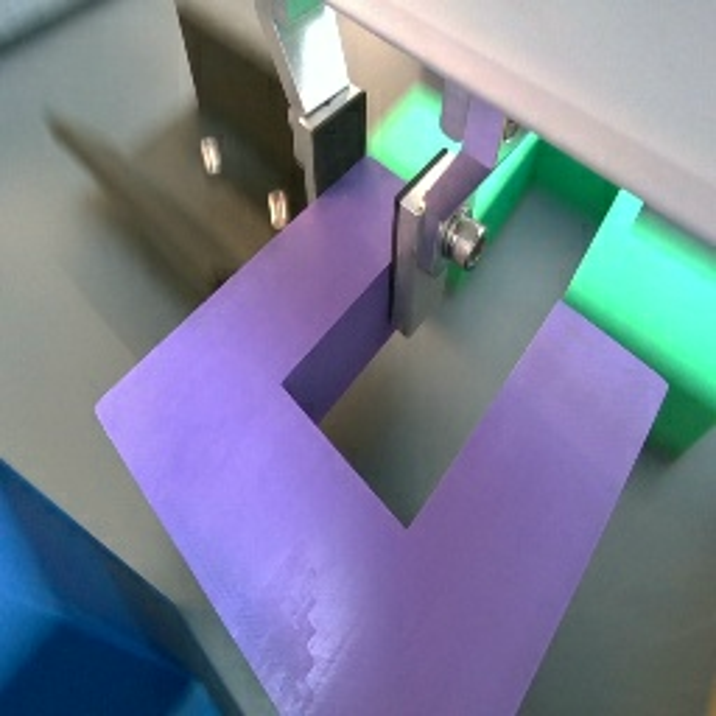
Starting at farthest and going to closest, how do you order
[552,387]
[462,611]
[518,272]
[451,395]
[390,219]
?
1. [518,272]
2. [451,395]
3. [390,219]
4. [552,387]
5. [462,611]

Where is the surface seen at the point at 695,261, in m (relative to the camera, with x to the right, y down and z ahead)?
(0.135, -0.028, 0.169)

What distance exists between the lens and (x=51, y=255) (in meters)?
0.217

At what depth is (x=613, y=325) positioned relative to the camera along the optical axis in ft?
0.517

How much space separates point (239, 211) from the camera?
0.218m

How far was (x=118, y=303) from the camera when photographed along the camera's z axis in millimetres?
204

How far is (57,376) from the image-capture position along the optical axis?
18.7cm

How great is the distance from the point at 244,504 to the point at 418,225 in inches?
2.78

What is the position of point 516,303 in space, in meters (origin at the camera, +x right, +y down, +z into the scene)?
(0.076, -0.019, 0.200)

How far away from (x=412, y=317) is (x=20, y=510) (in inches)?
4.39

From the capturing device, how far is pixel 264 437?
0.358 feet

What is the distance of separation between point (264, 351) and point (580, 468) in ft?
0.273

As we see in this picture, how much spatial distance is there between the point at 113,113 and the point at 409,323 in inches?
9.09

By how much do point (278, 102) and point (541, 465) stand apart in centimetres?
17.2

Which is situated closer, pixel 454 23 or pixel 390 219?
pixel 454 23

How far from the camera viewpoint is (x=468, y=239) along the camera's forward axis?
121mm

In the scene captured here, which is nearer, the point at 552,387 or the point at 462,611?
the point at 462,611

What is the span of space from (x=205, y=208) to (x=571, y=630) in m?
0.206

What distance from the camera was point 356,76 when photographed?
0.281 metres

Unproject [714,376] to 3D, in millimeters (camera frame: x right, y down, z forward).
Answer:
(124, 5, 147)

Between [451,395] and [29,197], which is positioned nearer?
[451,395]

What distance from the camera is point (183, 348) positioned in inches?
4.82

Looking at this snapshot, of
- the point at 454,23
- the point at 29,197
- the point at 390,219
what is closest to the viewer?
the point at 454,23
